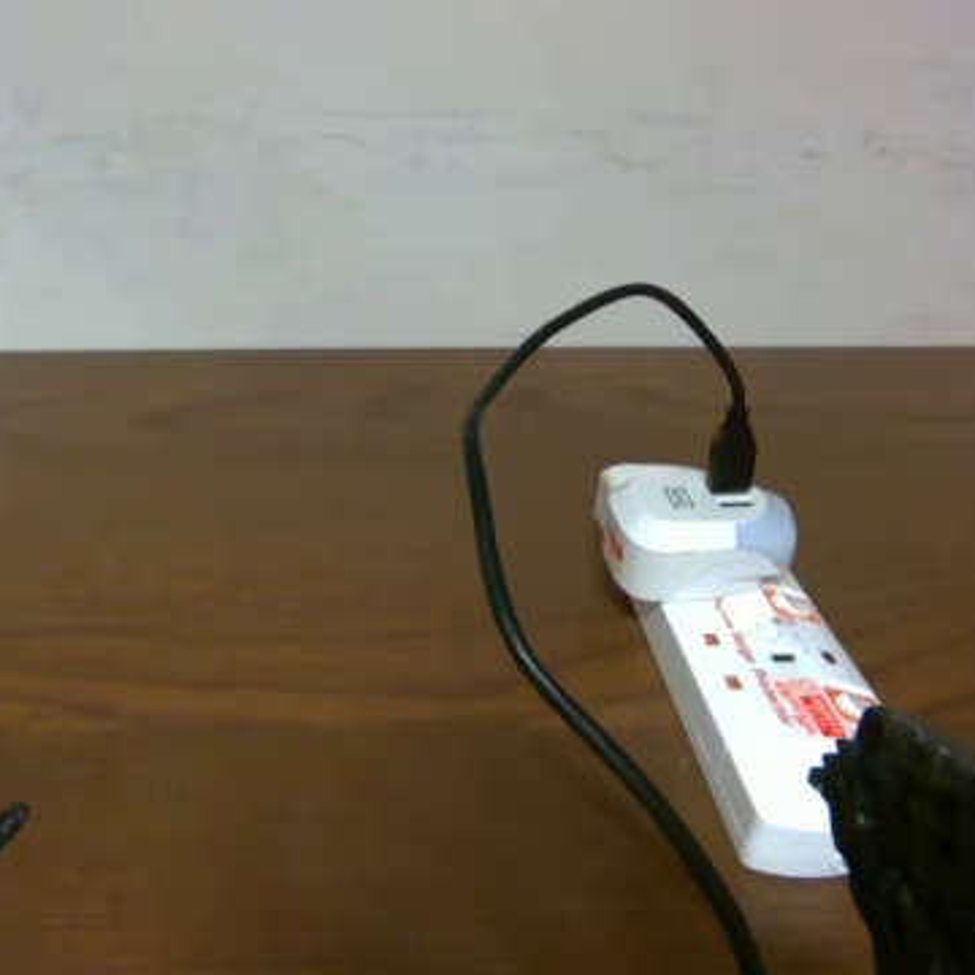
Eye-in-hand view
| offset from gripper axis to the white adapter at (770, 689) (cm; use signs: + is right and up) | (13, -12) |
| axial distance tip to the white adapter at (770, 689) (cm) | 18 |
